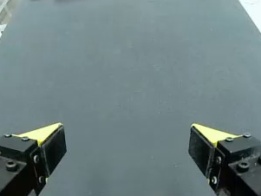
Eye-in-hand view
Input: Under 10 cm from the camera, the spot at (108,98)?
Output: No
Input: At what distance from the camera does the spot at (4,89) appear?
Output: 32 cm
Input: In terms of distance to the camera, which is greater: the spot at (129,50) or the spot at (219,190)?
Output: The spot at (129,50)
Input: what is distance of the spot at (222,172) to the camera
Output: 7 cm
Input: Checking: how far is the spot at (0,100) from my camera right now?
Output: 30 cm
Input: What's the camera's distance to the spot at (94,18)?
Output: 40 cm
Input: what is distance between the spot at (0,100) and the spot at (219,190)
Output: 38 cm
